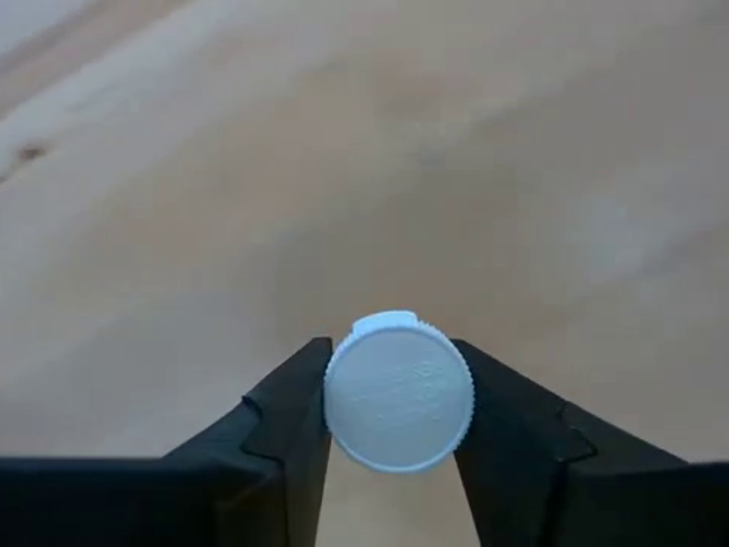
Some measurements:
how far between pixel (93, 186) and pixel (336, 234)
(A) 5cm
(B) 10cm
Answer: B
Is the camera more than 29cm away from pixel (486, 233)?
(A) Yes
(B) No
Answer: B
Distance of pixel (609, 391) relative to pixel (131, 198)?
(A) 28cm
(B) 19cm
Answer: B
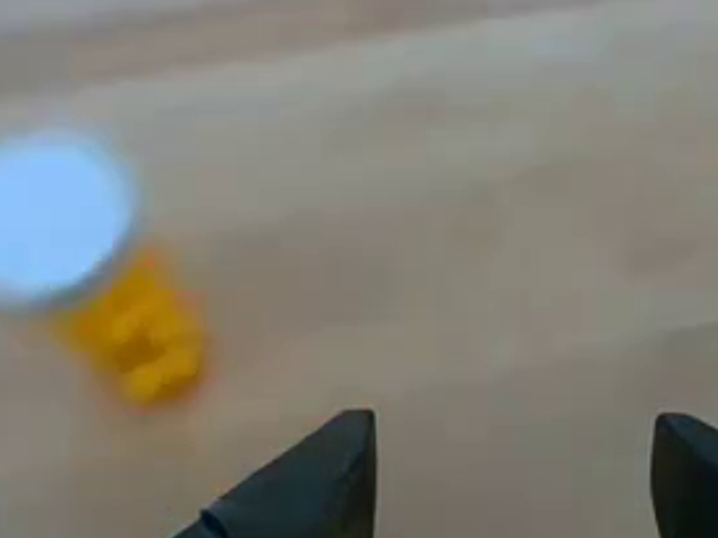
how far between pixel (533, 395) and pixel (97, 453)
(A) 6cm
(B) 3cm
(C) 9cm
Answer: C
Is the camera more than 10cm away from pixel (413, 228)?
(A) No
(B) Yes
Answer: B
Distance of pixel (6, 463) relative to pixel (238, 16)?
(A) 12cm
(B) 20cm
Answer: A
